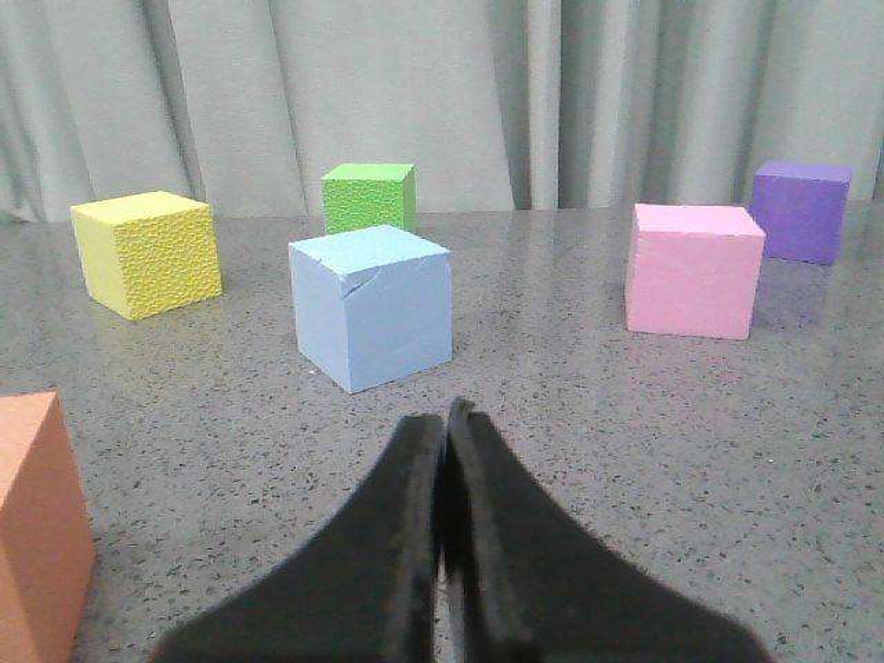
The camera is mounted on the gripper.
The width across the light blue block at (373, 286) works out to 81 millimeters.
Width-wise, the yellow foam cube at (148, 252) comes in at 82 millimeters.
Between the pink cube at (695, 254) and the lilac foam cube at (799, 199), the one closer to the camera is the pink cube.
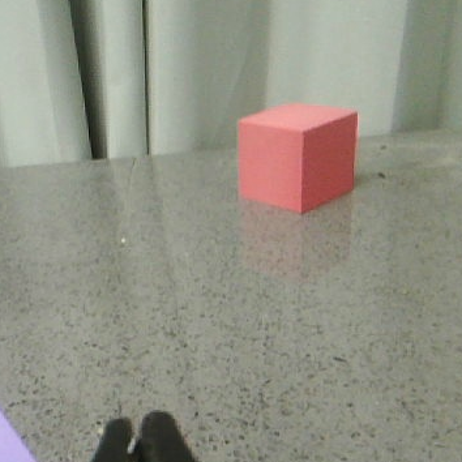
The width across the pink cube at (296, 148) works out to 83 millimeters.
